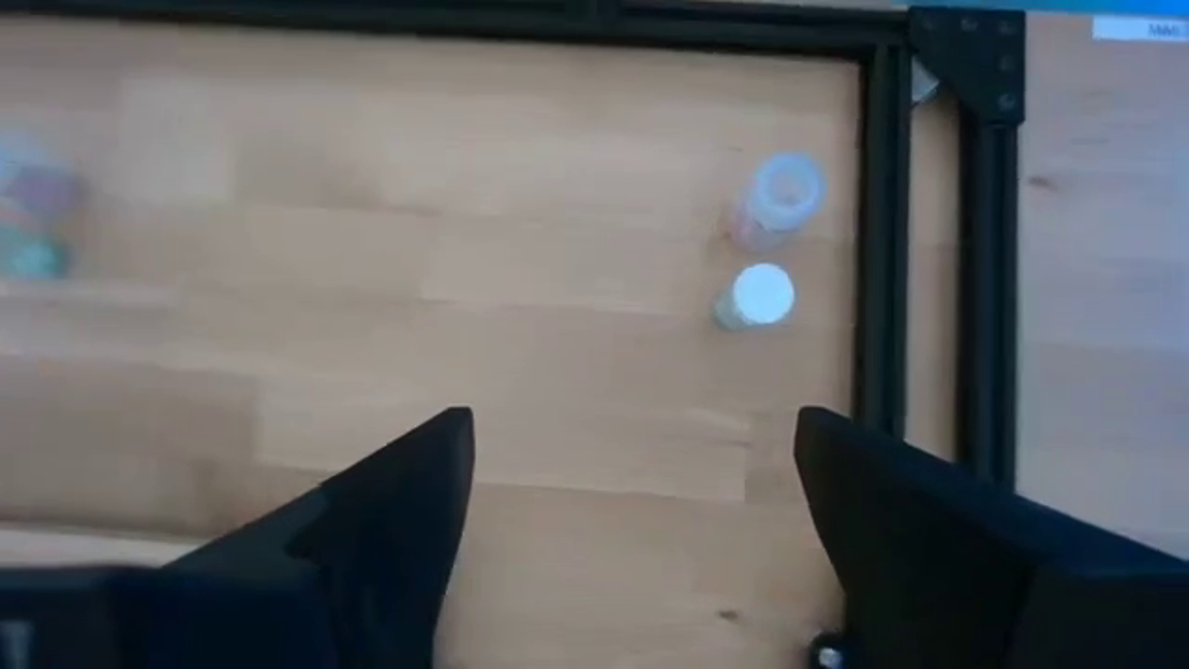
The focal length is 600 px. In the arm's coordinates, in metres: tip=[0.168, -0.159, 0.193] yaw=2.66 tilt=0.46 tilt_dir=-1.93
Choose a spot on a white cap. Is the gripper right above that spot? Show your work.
White cap: pixel (762, 288)
Spot straight below the gripper: (639, 405)
Offset right in the image ≈ 0.053 m
Offset up in the image ≈ 0.052 m
Image right, in the arm's axes = (cos(yaw), sin(yaw)) = (cos(2.66), sin(2.66)) = (-0.886, 0.463)
Image up, in the arm's axes = (-sin(yaw), cos(yaw)) = (-0.463, -0.886)
Move = offset right · image right + offset up · image up = 0.053 · (-0.886, 0.463) + 0.052 · (-0.463, -0.886) = (-0.071, -0.022) m
Goal = tip + move = (0.168, -0.159) + (-0.071, -0.022) = (0.097, -0.181) m
Length of the move = √((-0.071)² + (-0.022)²) = 0.074 m
Lined up (within 0.02 m)? 0.074 ≥ 0.02, so no
